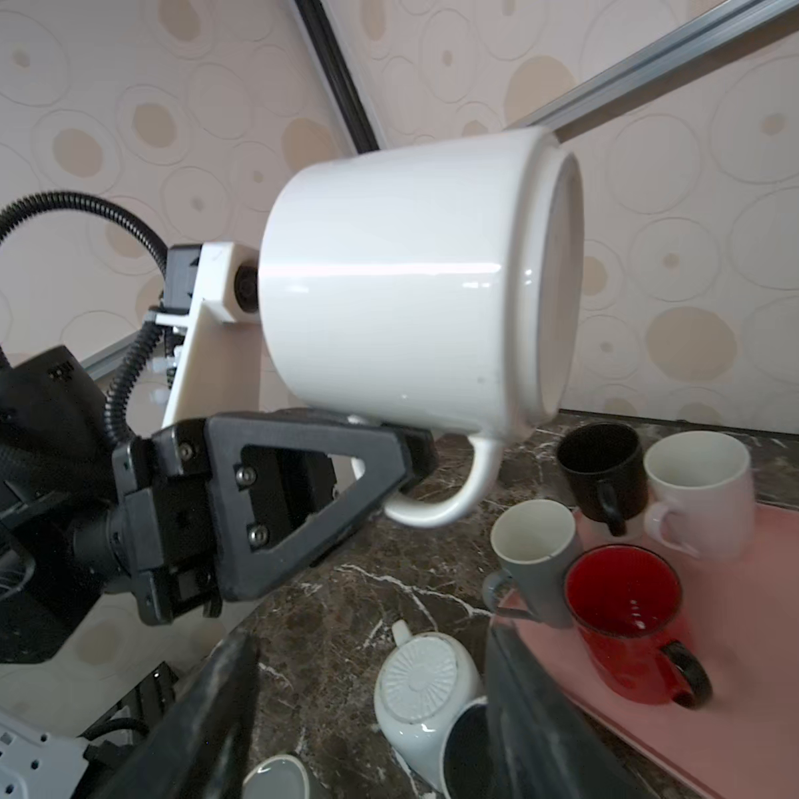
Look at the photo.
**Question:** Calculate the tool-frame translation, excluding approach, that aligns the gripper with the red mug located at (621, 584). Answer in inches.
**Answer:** 8.9 inches to the right, 9.2 inches down

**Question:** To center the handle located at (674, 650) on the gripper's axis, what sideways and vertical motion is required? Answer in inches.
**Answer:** 8.5 inches to the right, 8.1 inches down

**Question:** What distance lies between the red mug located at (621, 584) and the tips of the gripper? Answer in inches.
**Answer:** 15.7 inches

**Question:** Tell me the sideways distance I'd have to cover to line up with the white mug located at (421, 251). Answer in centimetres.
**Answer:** 1.2 centimetres to the right

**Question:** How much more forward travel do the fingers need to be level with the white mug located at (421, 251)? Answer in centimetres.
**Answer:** 5.4 centimetres

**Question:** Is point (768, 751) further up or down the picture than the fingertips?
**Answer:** down

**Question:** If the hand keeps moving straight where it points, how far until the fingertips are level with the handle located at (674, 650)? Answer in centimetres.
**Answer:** 14.8 centimetres

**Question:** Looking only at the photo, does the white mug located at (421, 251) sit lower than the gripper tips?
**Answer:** no

